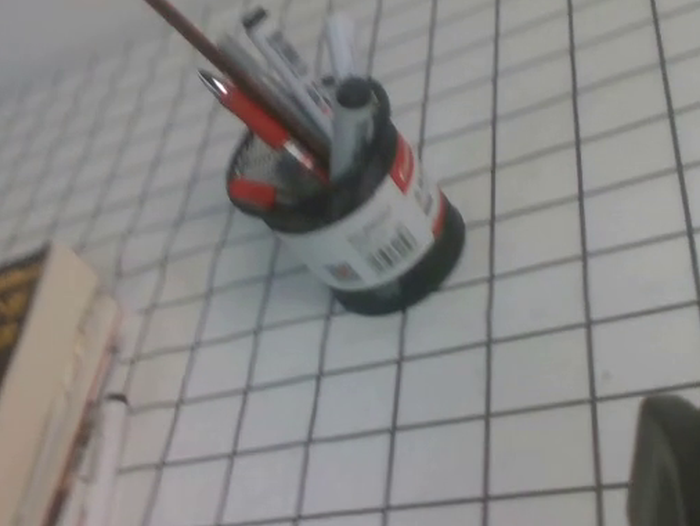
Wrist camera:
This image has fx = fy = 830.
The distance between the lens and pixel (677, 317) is 0.359 metres.
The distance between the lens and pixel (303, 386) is 0.449 metres.
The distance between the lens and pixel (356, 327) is 0.455 metres.
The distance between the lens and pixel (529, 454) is 0.357 metres.
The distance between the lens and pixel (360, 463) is 0.400 metres.
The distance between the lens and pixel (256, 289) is 0.517 metres.
